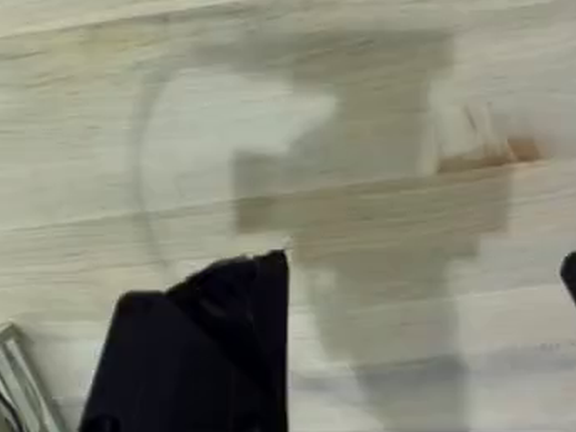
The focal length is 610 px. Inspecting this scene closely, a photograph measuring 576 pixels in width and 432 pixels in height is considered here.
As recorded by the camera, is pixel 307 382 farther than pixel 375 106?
Yes

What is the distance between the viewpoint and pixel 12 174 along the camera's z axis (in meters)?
0.45

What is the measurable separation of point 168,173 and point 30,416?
217 millimetres

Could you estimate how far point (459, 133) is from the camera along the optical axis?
1.418 feet

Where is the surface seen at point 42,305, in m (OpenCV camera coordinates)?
(-0.188, 0.069, 0.466)

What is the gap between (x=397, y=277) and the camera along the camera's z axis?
1.477 feet

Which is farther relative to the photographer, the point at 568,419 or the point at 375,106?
the point at 568,419

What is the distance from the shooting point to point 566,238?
440mm

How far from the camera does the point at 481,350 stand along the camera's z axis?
1.496 ft

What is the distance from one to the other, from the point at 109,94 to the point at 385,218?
0.22m

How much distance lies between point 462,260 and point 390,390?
11.4 cm

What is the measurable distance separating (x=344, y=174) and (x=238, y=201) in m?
0.08

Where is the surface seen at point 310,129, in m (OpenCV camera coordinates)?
(0.016, -0.062, 0.437)

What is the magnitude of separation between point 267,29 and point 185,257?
17.5cm

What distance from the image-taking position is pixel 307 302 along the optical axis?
45.6cm

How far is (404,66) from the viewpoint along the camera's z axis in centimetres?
42.7

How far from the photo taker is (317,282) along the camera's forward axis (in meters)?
0.45

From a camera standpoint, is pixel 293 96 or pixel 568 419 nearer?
pixel 293 96

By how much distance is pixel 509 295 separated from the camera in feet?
1.47

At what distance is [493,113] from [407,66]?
6.9cm

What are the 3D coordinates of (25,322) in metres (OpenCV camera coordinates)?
(-0.201, 0.082, 0.468)
